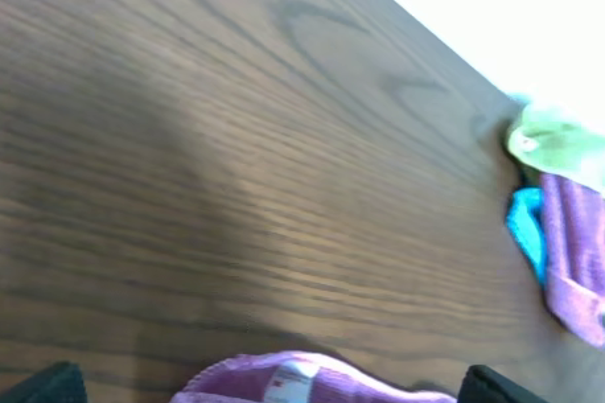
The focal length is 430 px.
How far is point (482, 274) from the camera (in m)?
0.336
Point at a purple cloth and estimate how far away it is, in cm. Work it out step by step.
Location: (595, 237)
Opposite edges: (592, 190), (598, 346)
Size in pixels = √((598 − 592)² + (346 − 190)²) = 156 px
Actual size ≈ 15.3 cm
Depth = focal length × actual size ÷ size in pixels = 430 × 15.3 ÷ 156 = 42.2 cm
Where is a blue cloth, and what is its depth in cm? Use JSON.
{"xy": [523, 214], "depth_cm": 41.3}
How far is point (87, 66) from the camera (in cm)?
16.2
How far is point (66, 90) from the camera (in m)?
0.154
